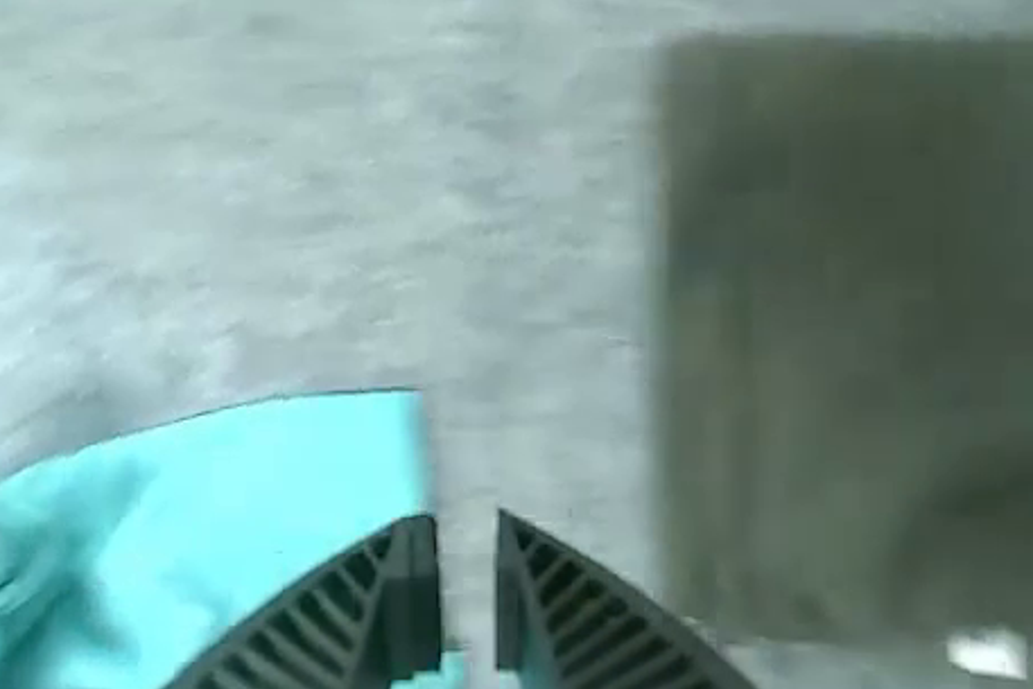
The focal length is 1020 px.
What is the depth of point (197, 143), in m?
0.309
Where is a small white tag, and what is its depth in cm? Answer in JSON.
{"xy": [993, 653], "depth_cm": 27.6}
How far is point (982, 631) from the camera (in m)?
0.277
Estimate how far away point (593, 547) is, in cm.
28.9
